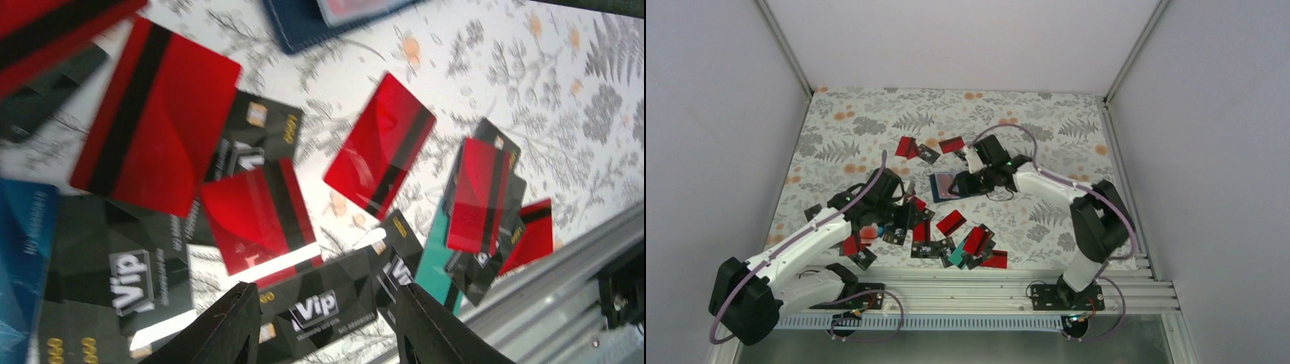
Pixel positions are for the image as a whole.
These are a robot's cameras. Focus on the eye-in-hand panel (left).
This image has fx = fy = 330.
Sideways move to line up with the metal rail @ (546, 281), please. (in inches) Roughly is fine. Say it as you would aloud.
right by eight inches
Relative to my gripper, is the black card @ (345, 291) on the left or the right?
right
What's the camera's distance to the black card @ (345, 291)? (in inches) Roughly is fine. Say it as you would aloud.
eight inches
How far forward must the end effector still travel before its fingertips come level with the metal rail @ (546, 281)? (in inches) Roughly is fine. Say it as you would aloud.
seven inches
